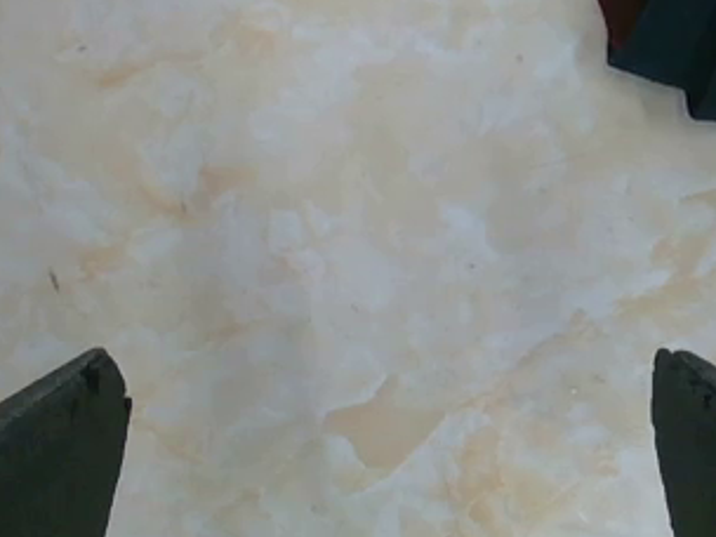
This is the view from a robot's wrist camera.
Query: Estimate the distance from the camera to the surface at (613, 123).
Result: The distance from the camera to the surface at (613, 123) is 33.4 centimeters.
Query: what depth is the surface at (491, 509) at
Result: Along the camera's viewing axis, the surface at (491, 509) is 32.0 centimeters out.
Query: Depth of the surface at (615, 224) from the viewer?
Result: The camera is separated from the surface at (615, 224) by 32.9 centimeters.
Query: From this vantage point, how far off is the surface at (403, 227)?
Result: The surface at (403, 227) has a depth from the camera of 33.8 centimeters.
Query: So how far away from us is the surface at (495, 144) in this picture?
Result: From where the picture was taken, the surface at (495, 144) is about 33.8 centimeters away.
Query: What's the depth to the surface at (312, 182)?
Result: The photo places the surface at (312, 182) at a depth of 34.4 centimeters.
